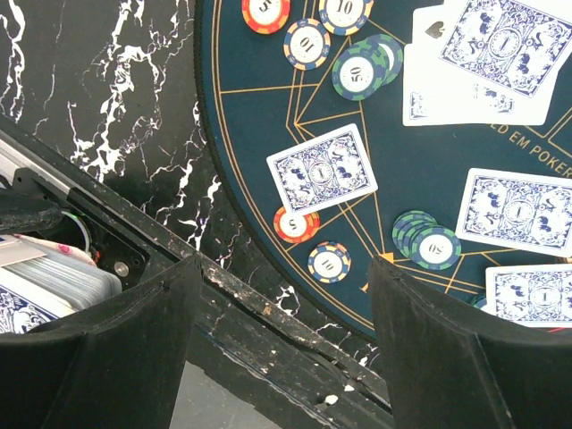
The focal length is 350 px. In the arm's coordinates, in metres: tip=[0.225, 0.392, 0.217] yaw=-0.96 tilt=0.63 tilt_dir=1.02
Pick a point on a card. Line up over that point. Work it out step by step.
Card: pixel (324, 172)
Going straight down, the gripper lands at: (341, 182)
Offset right in the picture ≈ -0.016 m
Offset up in the picture ≈ 0.009 m
Picture right, in the arm's axes = (cos(yaw), sin(yaw)) = (cos(-0.96), sin(-0.96)) = (0.574, -0.819)
Picture up, in the arm's axes = (-sin(yaw), cos(yaw)) = (0.819, 0.574)
Move = offset right × picture right + offset up × picture up = -0.016 × (0.574, -0.819) + 0.009 × (0.819, 0.574) = (-0.002, 0.018) m
Target = tip + move = (0.225, 0.392) + (-0.002, 0.018) = (0.223, 0.410) m
Distance to move = √((-0.002)² + 0.018²) = 0.018 m
Lined up already (within 0.02 m)? 0.018 < 0.02, so yes
